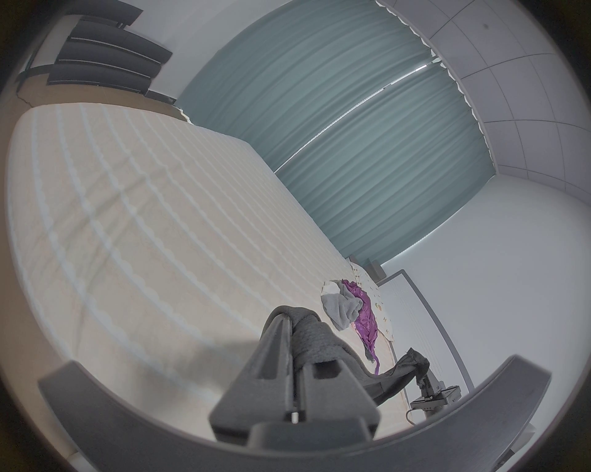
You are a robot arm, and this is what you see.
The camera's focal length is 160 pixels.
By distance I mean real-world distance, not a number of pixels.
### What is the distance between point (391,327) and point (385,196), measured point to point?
1.29 m.

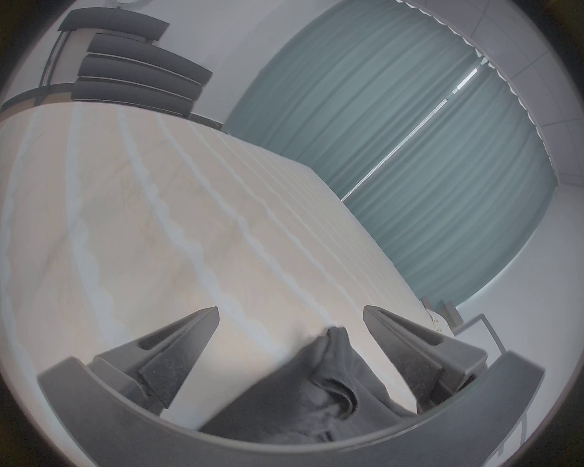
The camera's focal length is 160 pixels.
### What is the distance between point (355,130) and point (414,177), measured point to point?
0.64 m.

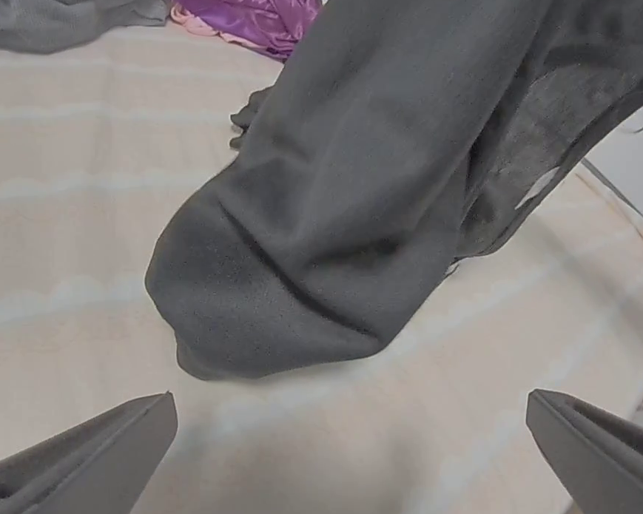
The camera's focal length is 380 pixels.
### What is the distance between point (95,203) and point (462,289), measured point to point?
0.25 m.

